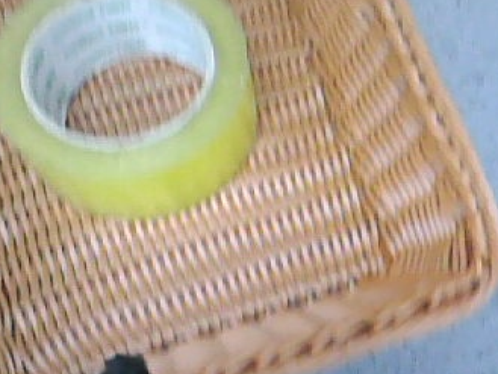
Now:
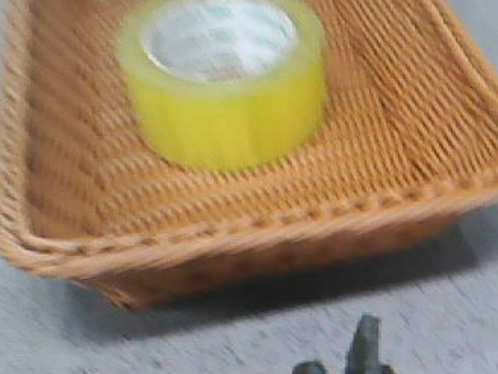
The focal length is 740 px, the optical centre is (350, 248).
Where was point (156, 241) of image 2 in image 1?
out of view
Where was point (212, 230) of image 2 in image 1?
out of view
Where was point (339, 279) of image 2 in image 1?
hidden
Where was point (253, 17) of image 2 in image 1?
[159, 9]
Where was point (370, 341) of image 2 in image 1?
on the gripper
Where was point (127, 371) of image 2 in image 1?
out of view
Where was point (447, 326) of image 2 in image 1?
out of view
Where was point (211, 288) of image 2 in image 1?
out of view
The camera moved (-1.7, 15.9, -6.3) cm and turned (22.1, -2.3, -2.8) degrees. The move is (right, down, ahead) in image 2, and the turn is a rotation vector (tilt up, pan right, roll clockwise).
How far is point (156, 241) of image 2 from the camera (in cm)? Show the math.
Same point in image 1: out of view, so can't triangulate
Estimated depth ≈ 29.8 cm
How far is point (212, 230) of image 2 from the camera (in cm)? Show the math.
Same point in image 1: out of view, so can't triangulate
Estimated depth ≈ 30.2 cm
